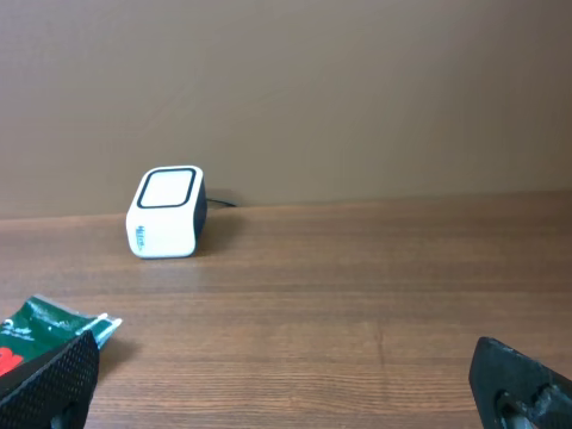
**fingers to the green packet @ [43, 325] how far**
37.0 cm

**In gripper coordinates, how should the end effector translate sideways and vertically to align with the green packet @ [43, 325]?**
left: 23.6 cm, down: 18.3 cm

